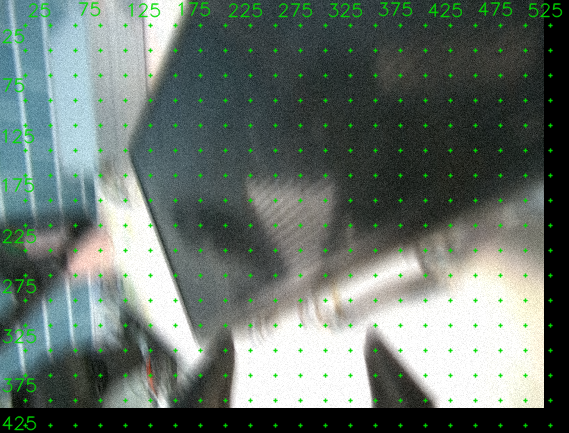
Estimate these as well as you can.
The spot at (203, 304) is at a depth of 18.9 cm.
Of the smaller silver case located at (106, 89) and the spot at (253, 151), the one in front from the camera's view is the spot at (253, 151).
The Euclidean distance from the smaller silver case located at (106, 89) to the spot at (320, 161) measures 32.5 cm.
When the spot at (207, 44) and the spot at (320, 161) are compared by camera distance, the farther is the spot at (207, 44).
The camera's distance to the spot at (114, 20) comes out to 30.5 cm.
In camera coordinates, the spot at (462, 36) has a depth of 7.4 cm.
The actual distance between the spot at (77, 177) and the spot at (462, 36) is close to 70.0 cm.
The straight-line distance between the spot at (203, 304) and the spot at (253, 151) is 12.4 cm.
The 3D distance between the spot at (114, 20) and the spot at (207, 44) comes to 23.8 cm.
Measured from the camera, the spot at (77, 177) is 55.9 cm away.
